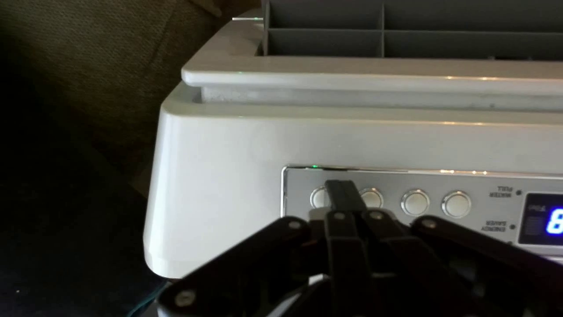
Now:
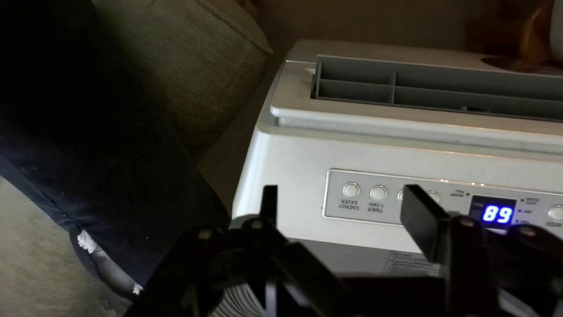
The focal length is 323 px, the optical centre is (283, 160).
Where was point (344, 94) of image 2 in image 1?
[307, 50]
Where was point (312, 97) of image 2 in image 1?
[257, 55]
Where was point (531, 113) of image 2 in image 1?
out of view
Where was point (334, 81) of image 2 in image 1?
[291, 30]
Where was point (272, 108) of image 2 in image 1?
[186, 73]
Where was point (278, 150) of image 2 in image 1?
[198, 141]
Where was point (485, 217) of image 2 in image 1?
[551, 228]
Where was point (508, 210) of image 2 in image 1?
out of view
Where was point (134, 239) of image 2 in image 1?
out of view
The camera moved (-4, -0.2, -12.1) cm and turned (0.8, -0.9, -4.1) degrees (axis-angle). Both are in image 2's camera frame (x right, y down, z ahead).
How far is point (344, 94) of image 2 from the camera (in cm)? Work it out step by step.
In image 1: (307, 50)
Lens distortion: small
Corrected for the turn = (307, 50) rotated by (-0.8, 0.9, 4.1) degrees = (320, 57)
Shift in y = 57 - 94 = -37 px
Pixels from centre = 57 - 160 = -103 px
Depth = (focal length × move down - pixels from centre × move ahead) / shift = (323 × (-0.2) - (-103) × (-12.1)) / (-37) = (-64.6 - 1246.3) / (-37) = -1310.9 / (-37) = 35.4 cm
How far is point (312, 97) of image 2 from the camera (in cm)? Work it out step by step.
In image 1: (257, 55)
Lens distortion: small
Corrected for the turn = (257, 55) rotated by (-0.8, 0.9, 4.1) degrees = (270, 59)
Shift in x = 270 - 312 = -42 px
Pixels from centre = 270 - 283 = -13 px
Depth = (focal length × move right - pixels from centre × move ahead) / shift = (323 × (-4) - (-13) × (-12.1)) / (-42) = (-1292 - 157.3) / (-42) = -1449.3 / (-42) = 34.5 cm
